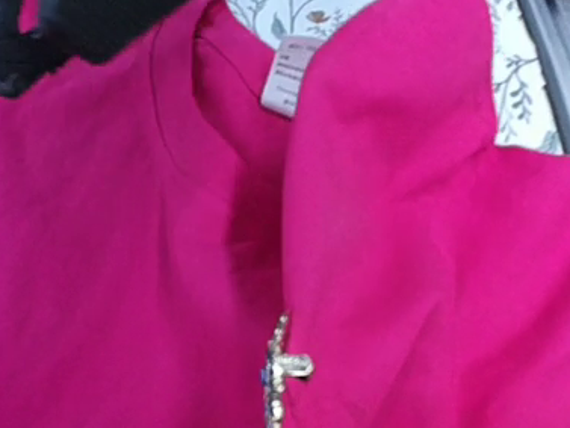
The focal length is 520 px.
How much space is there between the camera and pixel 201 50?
229 millimetres

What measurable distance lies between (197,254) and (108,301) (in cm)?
3.7

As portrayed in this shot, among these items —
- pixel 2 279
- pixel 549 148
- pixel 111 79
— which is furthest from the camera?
pixel 111 79

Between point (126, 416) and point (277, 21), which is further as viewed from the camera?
point (277, 21)

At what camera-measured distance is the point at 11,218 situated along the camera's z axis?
0.20m

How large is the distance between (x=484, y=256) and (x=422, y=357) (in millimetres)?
48

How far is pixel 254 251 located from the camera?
0.591 ft

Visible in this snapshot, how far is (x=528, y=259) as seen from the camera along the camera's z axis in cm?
17.0

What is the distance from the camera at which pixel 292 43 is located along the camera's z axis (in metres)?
0.24

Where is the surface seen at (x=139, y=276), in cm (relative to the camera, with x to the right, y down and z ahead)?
(-5.2, 2.2, 18.0)

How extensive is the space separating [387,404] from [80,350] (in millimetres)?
104

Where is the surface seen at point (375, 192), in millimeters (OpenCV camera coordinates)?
(29, -7, 161)

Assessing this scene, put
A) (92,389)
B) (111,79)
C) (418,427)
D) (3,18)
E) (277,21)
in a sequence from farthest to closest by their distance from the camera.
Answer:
1. (277,21)
2. (111,79)
3. (92,389)
4. (418,427)
5. (3,18)

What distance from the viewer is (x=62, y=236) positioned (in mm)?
190

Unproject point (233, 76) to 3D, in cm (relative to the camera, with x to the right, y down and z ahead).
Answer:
(-2.2, -6.0, 22.0)

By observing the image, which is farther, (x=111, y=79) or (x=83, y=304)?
(x=111, y=79)

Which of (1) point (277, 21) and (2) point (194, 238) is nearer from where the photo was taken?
(2) point (194, 238)

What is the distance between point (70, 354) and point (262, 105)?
0.12m

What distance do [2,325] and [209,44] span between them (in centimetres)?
15.4

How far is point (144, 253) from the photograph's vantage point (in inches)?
7.26

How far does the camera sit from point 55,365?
0.536 feet

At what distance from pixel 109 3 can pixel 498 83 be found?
203mm

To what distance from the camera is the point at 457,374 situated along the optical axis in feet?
0.50
